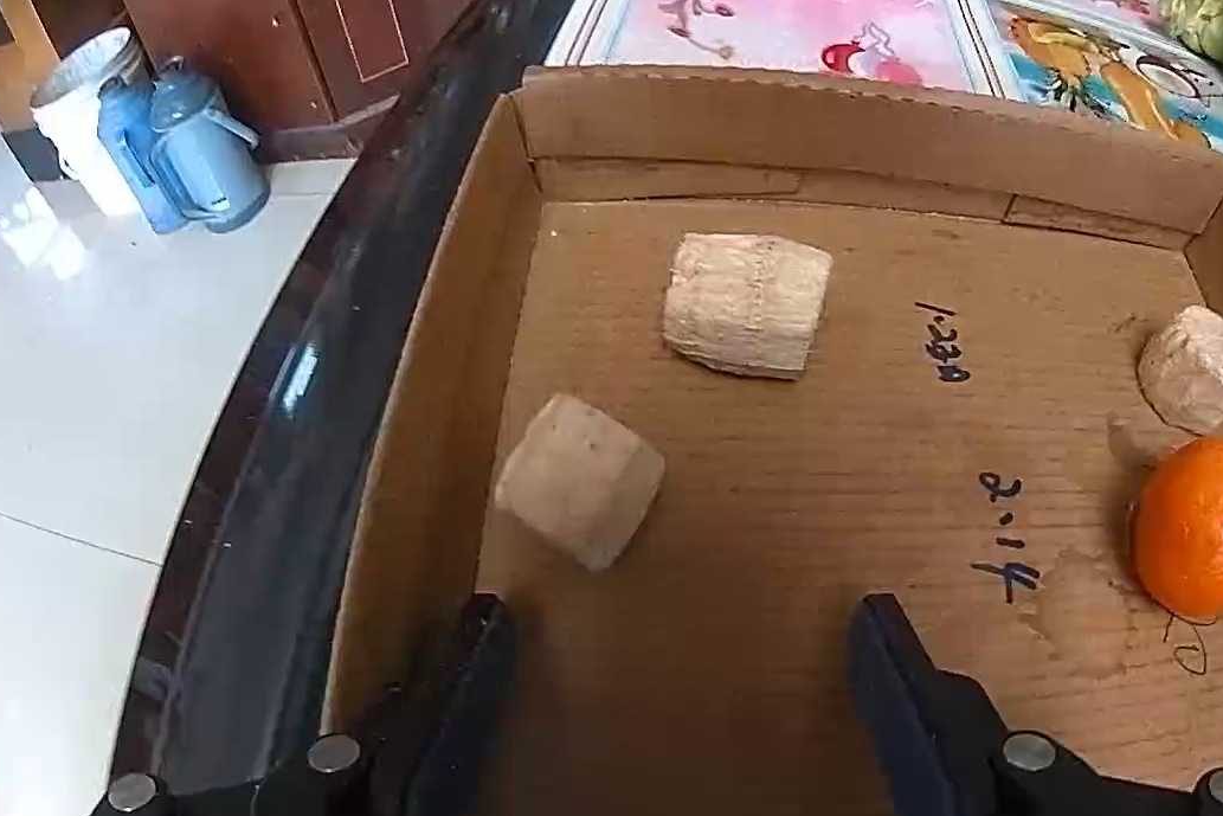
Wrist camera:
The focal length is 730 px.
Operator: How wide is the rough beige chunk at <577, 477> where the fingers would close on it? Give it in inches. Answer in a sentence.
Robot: For the rough beige chunk at <577, 477>, the width is 1.0 inches.
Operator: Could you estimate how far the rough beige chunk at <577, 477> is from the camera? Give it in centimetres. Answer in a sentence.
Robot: The camera is separated from the rough beige chunk at <577, 477> by 12.3 centimetres.
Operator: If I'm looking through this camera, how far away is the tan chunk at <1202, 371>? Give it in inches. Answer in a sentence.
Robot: The tan chunk at <1202, 371> lies at roughly 5.3 inches from the camera.
